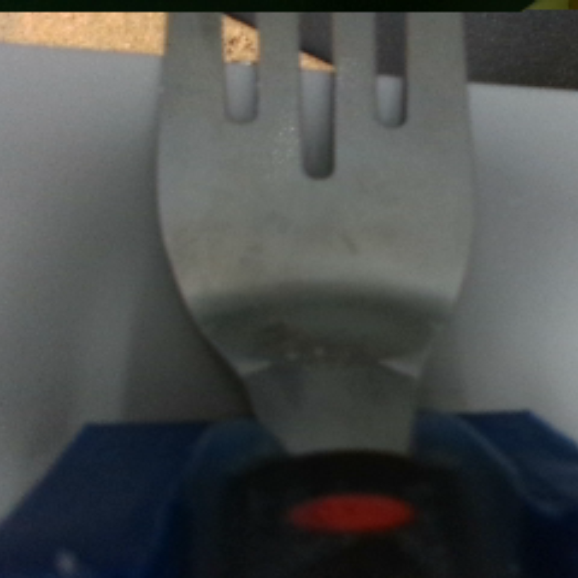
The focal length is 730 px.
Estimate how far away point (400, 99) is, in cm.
10.4
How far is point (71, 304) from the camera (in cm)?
9.2
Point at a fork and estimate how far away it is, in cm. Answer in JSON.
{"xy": [321, 282], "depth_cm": 9.4}
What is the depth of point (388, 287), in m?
0.095
